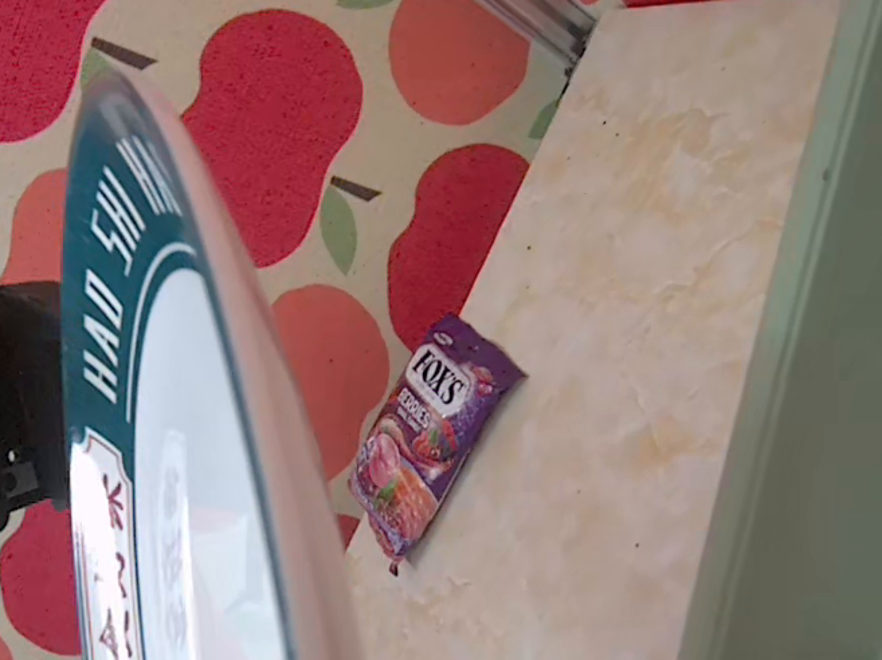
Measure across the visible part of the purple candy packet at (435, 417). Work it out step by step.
True size ≈ 15.7 cm
Opposite edges: (367, 524), (485, 339)
Size in the image = √((485 - 367)² + (524 - 339)²) = 219 px
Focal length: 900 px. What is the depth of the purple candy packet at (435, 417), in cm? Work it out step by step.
Depth = focal length × true size / size in the image = 900 × 15.7 / 219 = 64.5 cm
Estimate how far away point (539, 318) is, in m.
0.64
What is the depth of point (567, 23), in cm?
74.5
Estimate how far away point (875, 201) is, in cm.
22.3
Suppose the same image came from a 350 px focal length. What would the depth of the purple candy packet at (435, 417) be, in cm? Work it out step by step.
Depth = focal length × true size / size in the image = 350 × 15.7 / 219 = 25.1 cm
